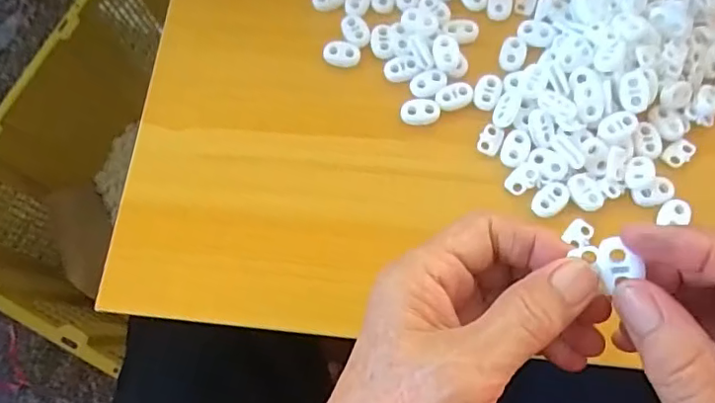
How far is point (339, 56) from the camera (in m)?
0.340
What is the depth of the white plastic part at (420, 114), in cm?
33.0
